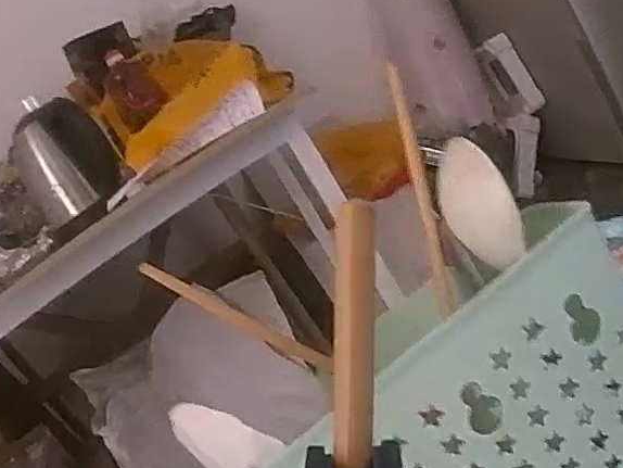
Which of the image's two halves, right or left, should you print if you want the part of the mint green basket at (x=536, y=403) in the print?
right

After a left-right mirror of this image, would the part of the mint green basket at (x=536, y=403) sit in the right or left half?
left

